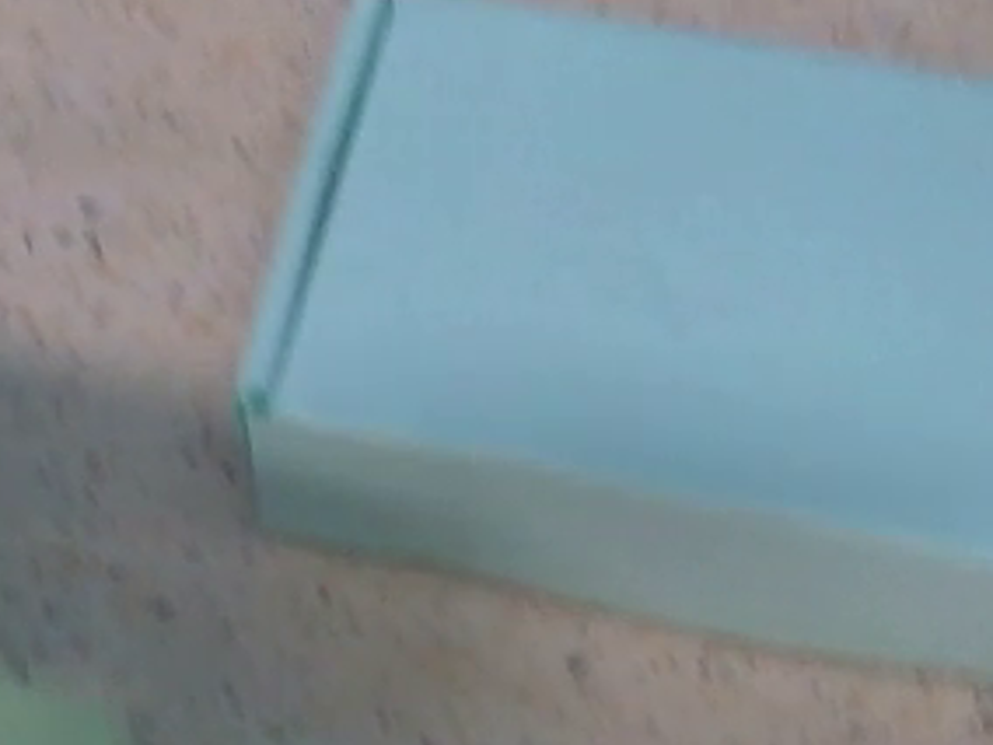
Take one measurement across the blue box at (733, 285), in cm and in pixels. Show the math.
Physical span ~ 11.2 cm
Endpoints: (678, 622), (773, 46)
Span in the image = sqrt((773 - 678)**2 + (622 - 46)**2) = 584 px
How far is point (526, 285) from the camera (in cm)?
24.0
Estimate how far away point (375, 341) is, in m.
0.235
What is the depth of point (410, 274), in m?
0.241
